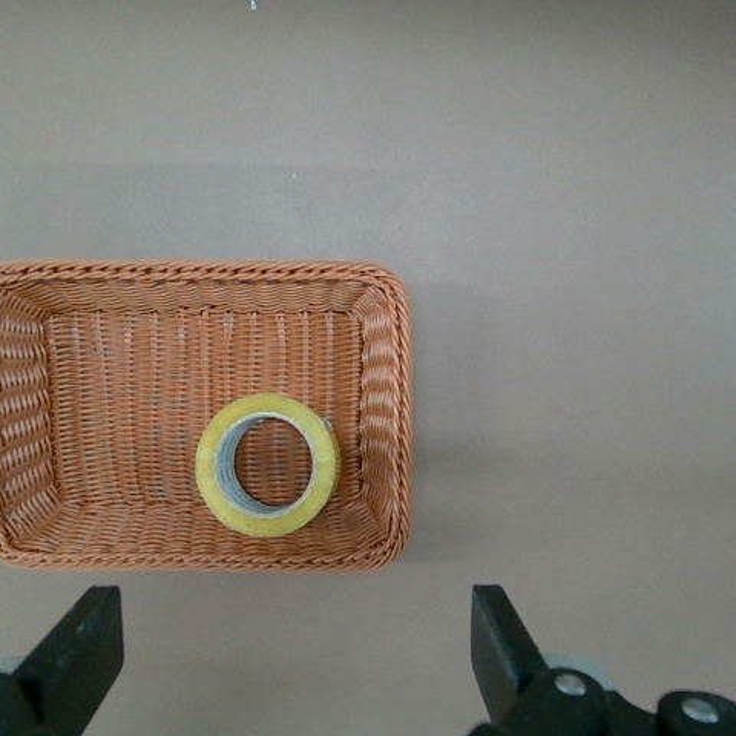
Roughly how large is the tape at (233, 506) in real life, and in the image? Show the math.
Real size: about 10.9 cm
Edge pixels: (268, 393), (268, 535)
Size in pixels = 535 - 393 = 142 px
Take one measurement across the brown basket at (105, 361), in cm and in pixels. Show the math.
Real size: about 24.0 cm
Edge pixels: (187, 567), (189, 262)
Size in pixels = sqrt((189 - 187)^2 + (567 - 262)^2) = 305 px
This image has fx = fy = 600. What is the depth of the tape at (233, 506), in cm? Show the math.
Distance = focal length * real size / size in pixels = 600 * 10.9 / 142 = 46.1 cm
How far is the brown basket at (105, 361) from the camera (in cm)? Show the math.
Distance = focal length * real size / size in pixels = 600 * 24.0 / 305 = 47.2 cm
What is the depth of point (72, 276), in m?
0.449
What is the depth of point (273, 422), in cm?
51.9
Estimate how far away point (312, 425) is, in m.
0.457
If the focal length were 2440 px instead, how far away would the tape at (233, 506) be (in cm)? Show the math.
Distance = focal length * real size / size in pixels = 2440 * 10.9 / 142 = 187.3 cm
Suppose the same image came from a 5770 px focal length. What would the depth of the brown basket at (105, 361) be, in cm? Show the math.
Distance = focal length * real size / size in pixels = 5770 * 24.0 / 305 = 454.0 cm
